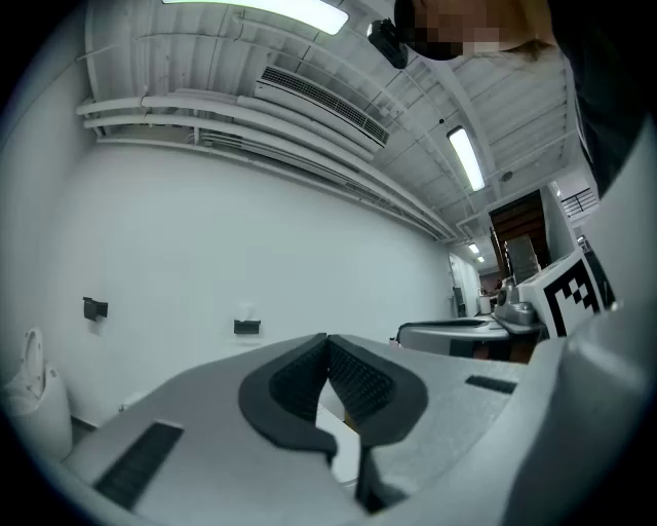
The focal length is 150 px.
Prompt: Estimate the extra distance from the camera to the surface at (376, 214) compared with the surface at (369, 134).
Response: It's 100 centimetres farther away.

Prompt: What is the Euclidean distance between the surface at (369, 134) and the surface at (453, 298)?
Response: It's about 375 centimetres.

Prompt: Please compute the straight-line distance between the surface at (376, 214) and the surface at (338, 232).
Response: Around 90 centimetres.

Prompt: How far into the scene is the surface at (338, 232), counting from the camera?
Response: 165 centimetres or so.

Prompt: Along the viewing direction, how far away is the surface at (453, 298)?
Response: Its depth is about 301 centimetres.

Prompt: Checking: how far is the surface at (244, 221) from my camera right now?
Response: 114 centimetres or so.

Prompt: What is the depth value of the surface at (430, 138)?
Response: It's roughly 119 centimetres from the lens.

